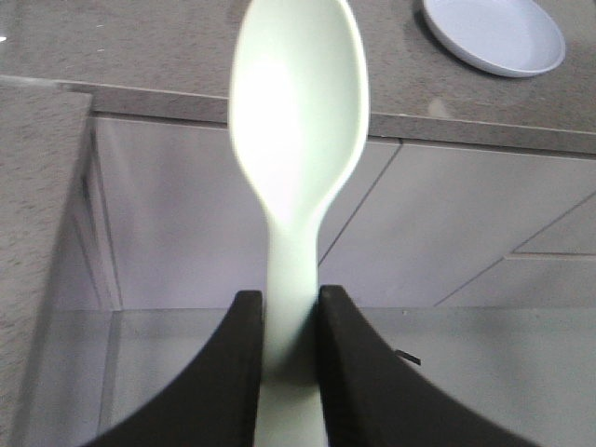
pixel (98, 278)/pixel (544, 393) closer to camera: pixel (98, 278)
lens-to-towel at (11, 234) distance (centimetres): can't see any towel
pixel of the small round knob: not in this picture
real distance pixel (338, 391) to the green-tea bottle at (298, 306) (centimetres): not found
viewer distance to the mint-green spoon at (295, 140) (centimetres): 13.7
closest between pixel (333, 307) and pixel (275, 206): pixel (333, 307)
